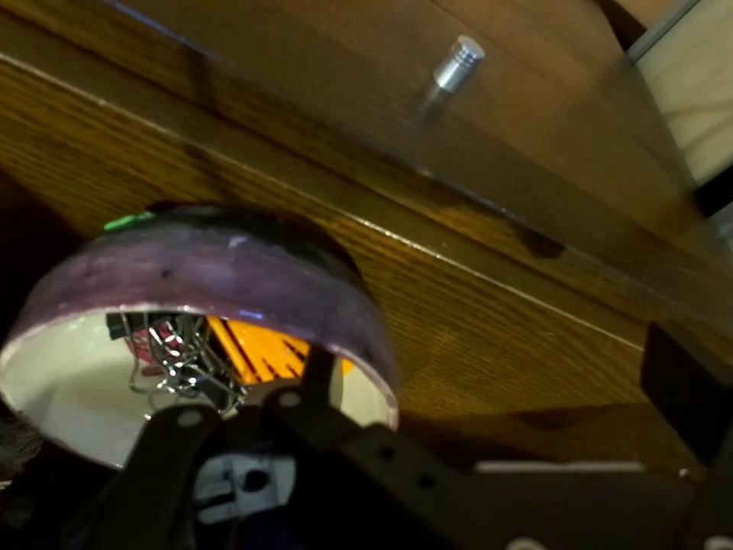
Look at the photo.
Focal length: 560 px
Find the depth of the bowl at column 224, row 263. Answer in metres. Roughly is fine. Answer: The bowl at column 224, row 263 sits about 0.14m away.
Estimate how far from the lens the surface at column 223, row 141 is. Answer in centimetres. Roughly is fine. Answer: Somewhere near 15cm.
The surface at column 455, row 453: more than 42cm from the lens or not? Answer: no
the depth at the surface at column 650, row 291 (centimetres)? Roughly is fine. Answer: It's roughly 20cm from the lens.
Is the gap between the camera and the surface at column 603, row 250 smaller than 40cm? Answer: yes
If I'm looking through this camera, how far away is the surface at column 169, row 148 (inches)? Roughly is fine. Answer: 6in.
